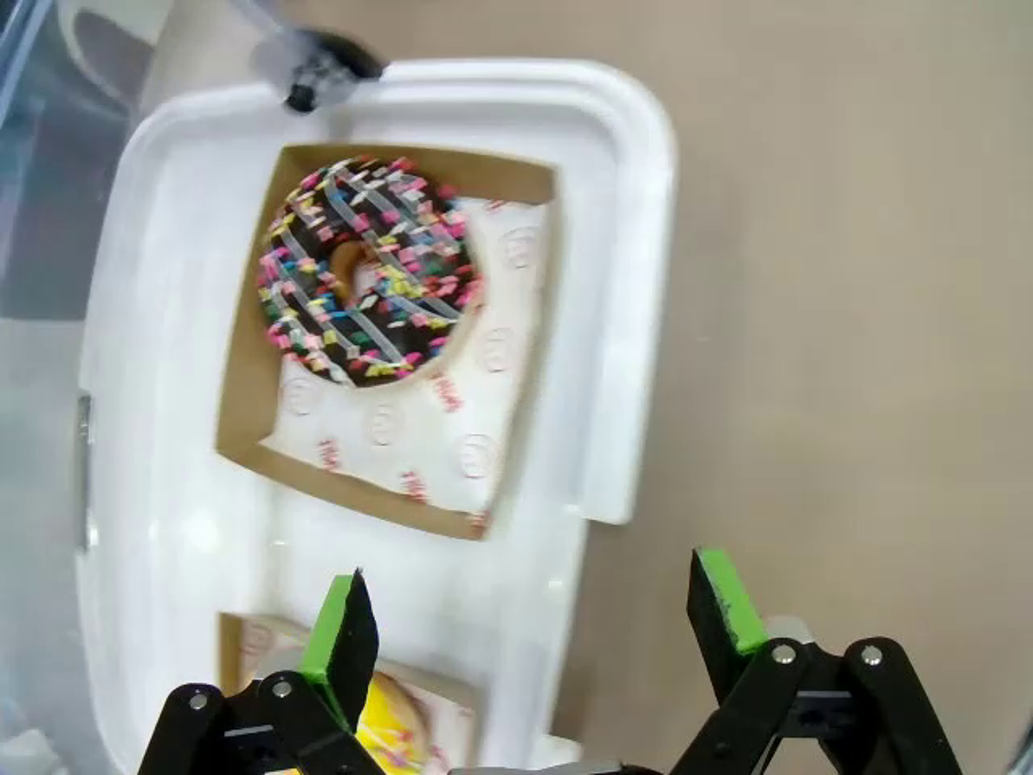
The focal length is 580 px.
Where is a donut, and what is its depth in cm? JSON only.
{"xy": [367, 270], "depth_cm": 22.2}
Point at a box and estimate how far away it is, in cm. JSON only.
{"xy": [478, 176], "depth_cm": 22.6}
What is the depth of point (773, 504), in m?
0.22
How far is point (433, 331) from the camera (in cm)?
21.4
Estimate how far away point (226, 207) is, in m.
0.27
